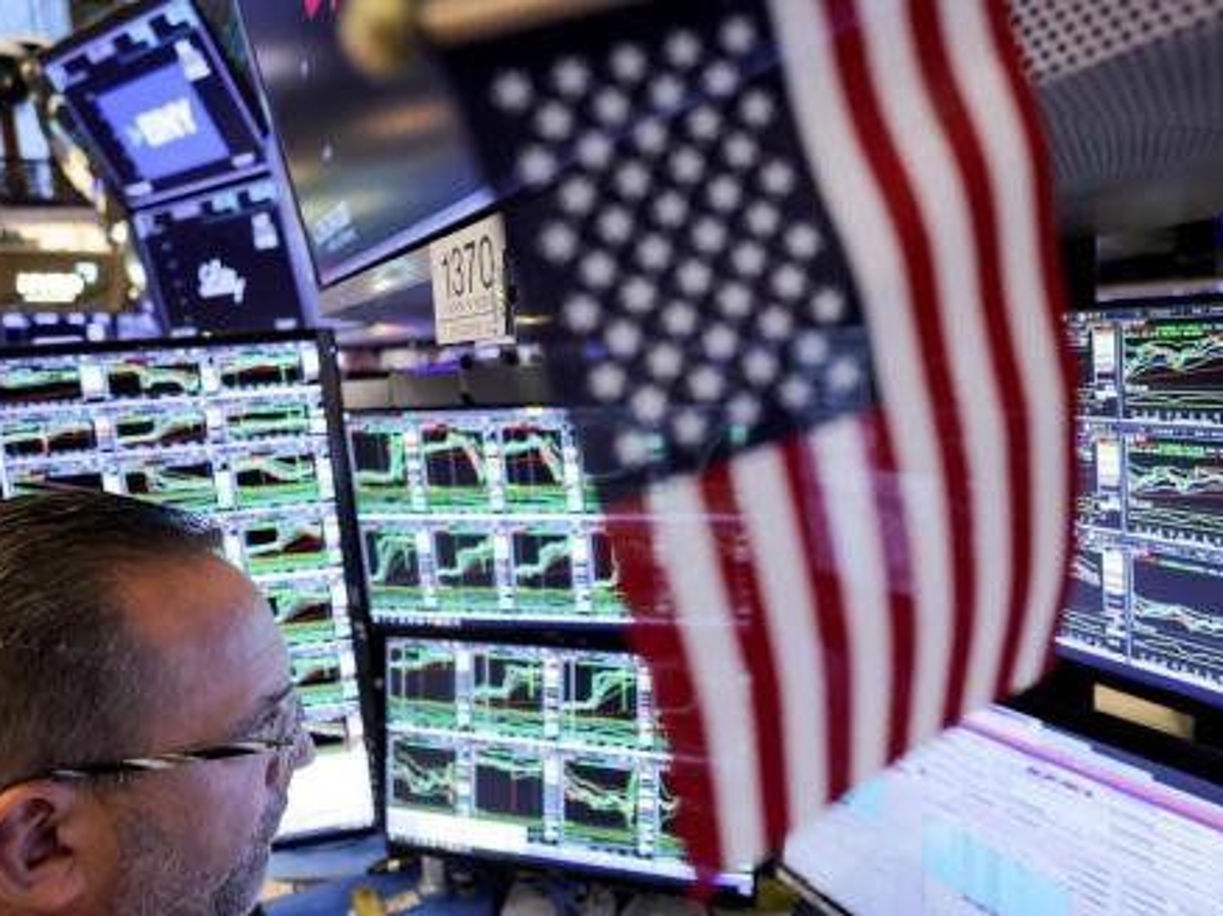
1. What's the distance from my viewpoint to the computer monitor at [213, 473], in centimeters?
87.3 centimeters
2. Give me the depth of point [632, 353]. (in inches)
15.2 inches
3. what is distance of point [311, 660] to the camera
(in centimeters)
88.9 centimeters
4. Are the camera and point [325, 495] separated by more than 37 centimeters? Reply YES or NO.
YES
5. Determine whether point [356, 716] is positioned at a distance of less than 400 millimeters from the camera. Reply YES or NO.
NO
